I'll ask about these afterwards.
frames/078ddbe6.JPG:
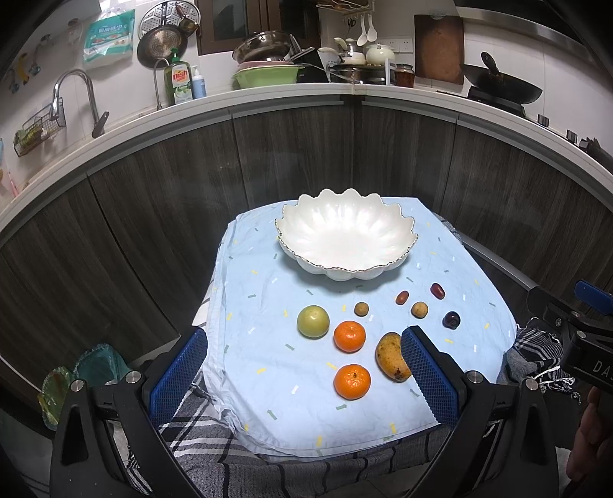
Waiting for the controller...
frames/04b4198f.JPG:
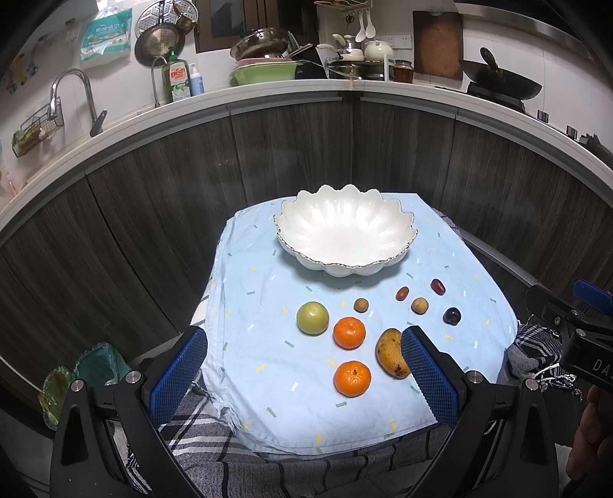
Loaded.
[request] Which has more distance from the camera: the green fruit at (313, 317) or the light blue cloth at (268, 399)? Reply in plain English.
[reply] I'd go with the green fruit.
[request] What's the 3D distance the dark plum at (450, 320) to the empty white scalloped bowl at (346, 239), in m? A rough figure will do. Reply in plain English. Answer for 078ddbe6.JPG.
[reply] Roughly 0.28 m.
